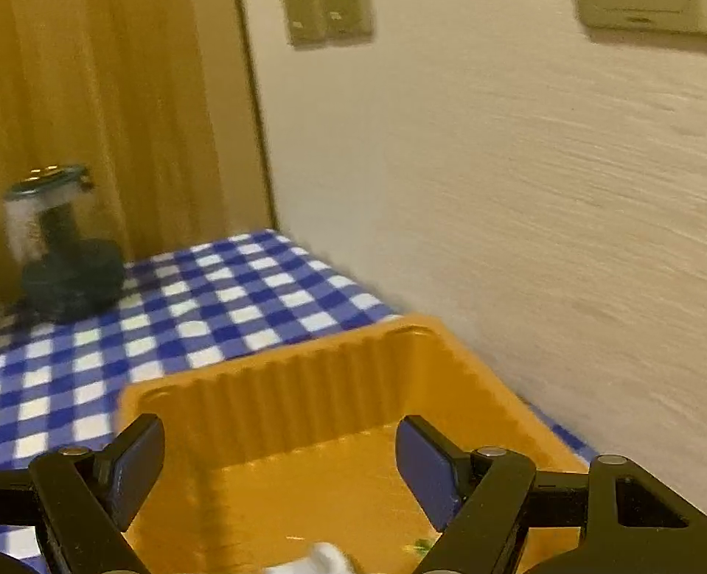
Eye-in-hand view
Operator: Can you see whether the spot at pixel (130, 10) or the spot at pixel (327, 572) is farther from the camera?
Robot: The spot at pixel (130, 10)
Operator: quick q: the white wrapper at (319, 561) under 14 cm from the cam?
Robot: No
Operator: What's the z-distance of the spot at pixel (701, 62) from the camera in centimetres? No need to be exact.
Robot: About 20 cm
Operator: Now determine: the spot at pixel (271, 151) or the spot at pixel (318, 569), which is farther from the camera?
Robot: The spot at pixel (271, 151)
